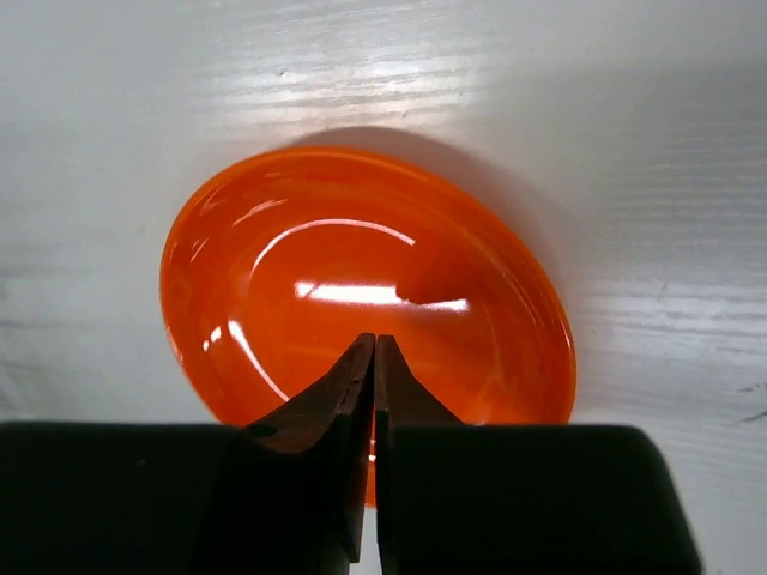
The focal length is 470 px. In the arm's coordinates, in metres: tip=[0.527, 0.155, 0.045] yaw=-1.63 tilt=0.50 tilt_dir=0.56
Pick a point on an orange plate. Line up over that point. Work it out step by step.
Orange plate: pixel (307, 248)
Spot straight below the gripper: (393, 317)
Offset right in the image ≈ -0.030 m
Offset up in the image ≈ 0.023 m
Image right, in the arm's axes = (cos(yaw), sin(yaw)) = (cos(-1.63), sin(-1.63)) = (-0.059, -0.998)
Image up, in the arm's axes = (-sin(yaw), cos(yaw)) = (0.998, -0.059)
Move = offset right * image right + offset up * image up = -0.030 * (-0.059, -0.998) + 0.023 * (0.998, -0.059) = (0.025, 0.029) m
New position = tip + move = (0.527, 0.155) + (0.025, 0.029) = (0.552, 0.184) m
Length of the move = sqrt(0.025^2 + 0.029^2) = 0.038 m
Lined up to begin with (within 0.02 m)? 0.038 >= 0.02, so no
